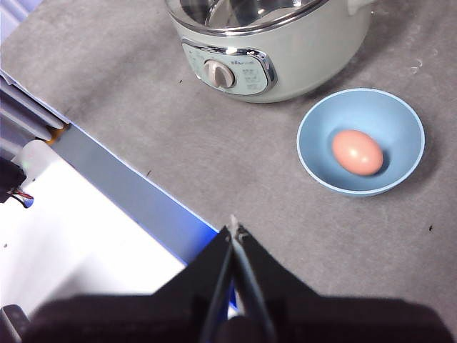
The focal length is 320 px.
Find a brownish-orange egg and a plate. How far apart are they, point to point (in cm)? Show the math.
Brownish-orange egg: at (357, 151), depth ≈ 34.0 cm
Plate: at (400, 118), depth ≈ 33.6 cm
Difference across the image ≈ 5.5 cm
Depth difference = 34.0 − 33.6 = 0.4 cm
Distance = √(difference across the image² + depth difference²) = √(5.5² + 0.4²) = 5.5 cm
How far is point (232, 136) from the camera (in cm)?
43.7
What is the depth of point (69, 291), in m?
0.424
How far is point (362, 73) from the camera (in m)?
0.417
